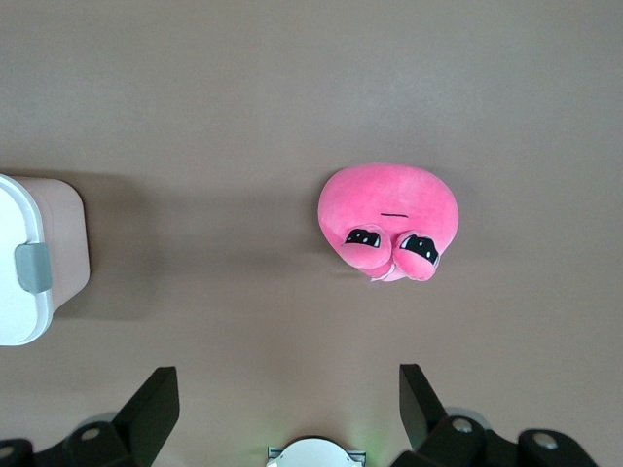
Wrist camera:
### State the distance between the gripper fingertips and the toy near (x=389, y=217).
32.9 centimetres

